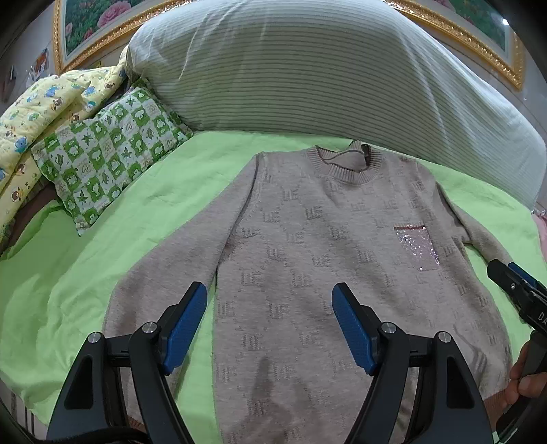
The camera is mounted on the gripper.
Q1. Give a pixel on the green-and-white checked pillow, and its distance along the optical axis in inches. Format: JSON
A1. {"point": [105, 154], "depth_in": 12.6}

Q2. Can you tell how much farther the camera is from the beige knit sweater at (307, 259) than from the surface at (208, 336)? (Unit: inches) Format: JSON
A2. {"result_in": 2.6}

Q3. Estimate the distance that separates the surface at (288, 279) and the surface at (310, 370). (Unit: inches) Format: JSON
A3. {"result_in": 4.3}

Q4. Let me know how far beyond the surface at (412, 191) the surface at (221, 133) sits along the viewing direction. (Unit: inches) Format: JSON
A4. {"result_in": 6.2}

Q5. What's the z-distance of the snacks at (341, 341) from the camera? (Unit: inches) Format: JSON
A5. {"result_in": null}

